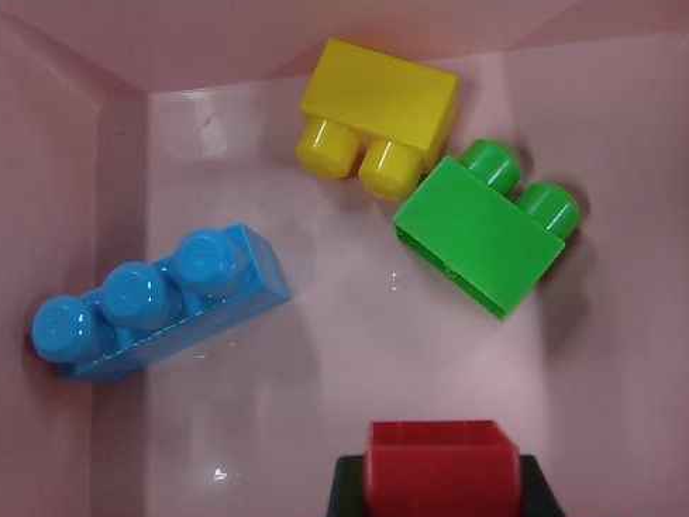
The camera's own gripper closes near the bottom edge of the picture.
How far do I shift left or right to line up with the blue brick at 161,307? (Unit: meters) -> 0.100 m left, more or less.
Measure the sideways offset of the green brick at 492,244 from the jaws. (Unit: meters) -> Approximately 0.031 m right.
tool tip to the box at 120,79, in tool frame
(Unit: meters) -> Head 0.144 m left, 0.128 m up and 0.178 m forward.
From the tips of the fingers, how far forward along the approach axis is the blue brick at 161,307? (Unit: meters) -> I'd say 0.099 m.
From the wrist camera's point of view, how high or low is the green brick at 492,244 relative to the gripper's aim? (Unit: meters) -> 0.051 m up relative to the gripper axis.
